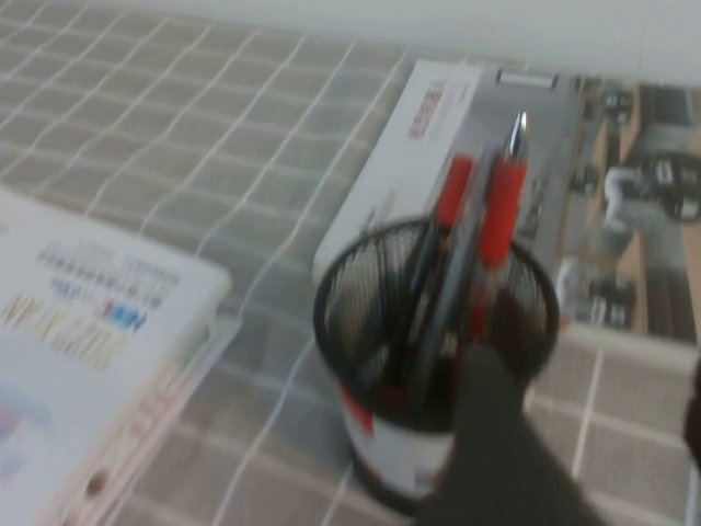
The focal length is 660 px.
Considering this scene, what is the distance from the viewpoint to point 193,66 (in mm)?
567

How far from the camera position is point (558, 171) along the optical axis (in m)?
0.435

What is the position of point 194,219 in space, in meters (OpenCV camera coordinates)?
(-0.097, -0.033, 0.438)

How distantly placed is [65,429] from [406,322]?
0.567ft

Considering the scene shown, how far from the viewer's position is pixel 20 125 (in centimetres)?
53.2

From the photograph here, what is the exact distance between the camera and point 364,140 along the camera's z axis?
0.474 meters

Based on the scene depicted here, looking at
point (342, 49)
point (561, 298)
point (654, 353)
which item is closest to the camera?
point (654, 353)

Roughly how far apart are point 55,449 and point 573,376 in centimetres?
25.3

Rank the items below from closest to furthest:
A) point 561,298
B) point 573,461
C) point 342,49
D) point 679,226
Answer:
point 573,461
point 561,298
point 679,226
point 342,49

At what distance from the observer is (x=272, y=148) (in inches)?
19.00

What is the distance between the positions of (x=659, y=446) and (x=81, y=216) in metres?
0.370

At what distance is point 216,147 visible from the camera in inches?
19.30

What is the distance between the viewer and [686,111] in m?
0.460

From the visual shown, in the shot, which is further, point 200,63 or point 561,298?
point 200,63

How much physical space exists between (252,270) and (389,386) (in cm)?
15.0

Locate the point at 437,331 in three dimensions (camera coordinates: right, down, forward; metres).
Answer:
(0.038, 0.025, 0.265)

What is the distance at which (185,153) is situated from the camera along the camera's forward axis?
488mm

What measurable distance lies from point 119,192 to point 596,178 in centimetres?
31.9

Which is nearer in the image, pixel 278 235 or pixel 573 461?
pixel 573 461

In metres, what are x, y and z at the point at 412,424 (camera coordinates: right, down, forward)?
(0.025, 0.055, 0.233)

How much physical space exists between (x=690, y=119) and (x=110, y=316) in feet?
1.295

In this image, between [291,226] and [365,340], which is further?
[291,226]

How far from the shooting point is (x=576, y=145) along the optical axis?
17.67 inches
